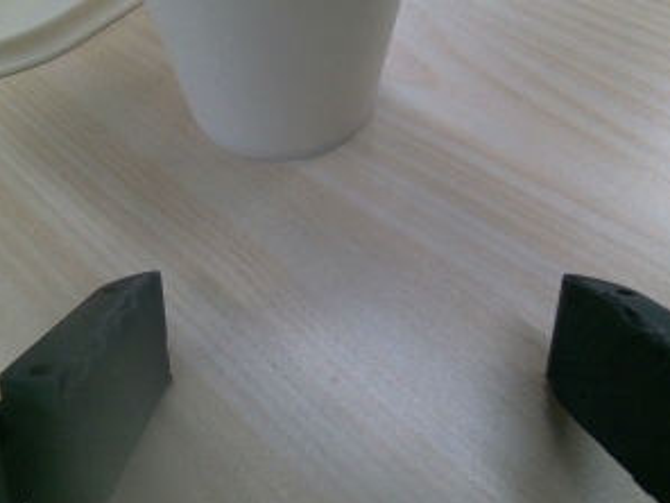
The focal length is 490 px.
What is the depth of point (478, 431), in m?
0.101
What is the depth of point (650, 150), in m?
0.139
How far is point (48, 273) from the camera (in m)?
0.118
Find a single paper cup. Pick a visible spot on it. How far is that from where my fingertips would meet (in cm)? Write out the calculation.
Where the fingertips would meet: pixel (352, 300), depth ≈ 11.2 cm
Single paper cup: pixel (277, 69), depth ≈ 11.0 cm
Forward = object depth - fingertip depth = 11.0 - 11.2 = -0.2 cm
Right of the fingertips ≈ -1.7 cm
Down from the fingertips ≈ -5.2 cm
Total distance = sqrt(forward^2 + right^2 + down^2) = sqrt((-0.2)^2 + (-1.7)^2 + (-5.2)^2) = 5.5 cm
